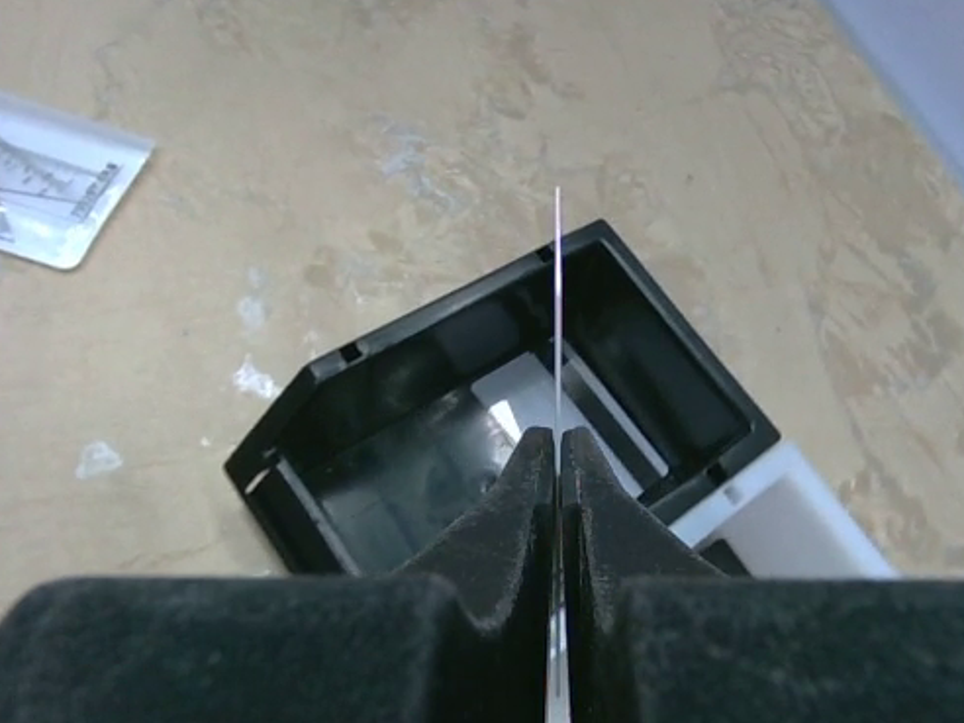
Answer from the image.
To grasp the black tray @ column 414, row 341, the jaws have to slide left.
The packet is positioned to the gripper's left.
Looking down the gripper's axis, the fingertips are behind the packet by 21 centimetres.
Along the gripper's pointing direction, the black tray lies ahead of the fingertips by 11 centimetres.
